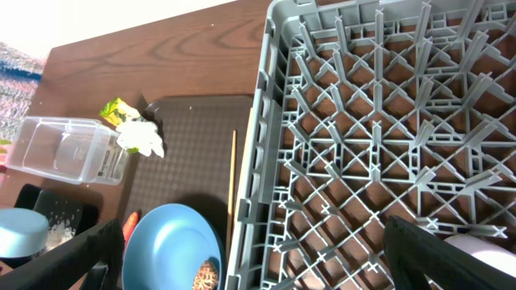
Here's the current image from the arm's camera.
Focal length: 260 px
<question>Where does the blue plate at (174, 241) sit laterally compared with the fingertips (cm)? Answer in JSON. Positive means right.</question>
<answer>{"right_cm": -15.2}</answer>
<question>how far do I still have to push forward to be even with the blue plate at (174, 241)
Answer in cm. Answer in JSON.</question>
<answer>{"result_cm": 29.1}</answer>
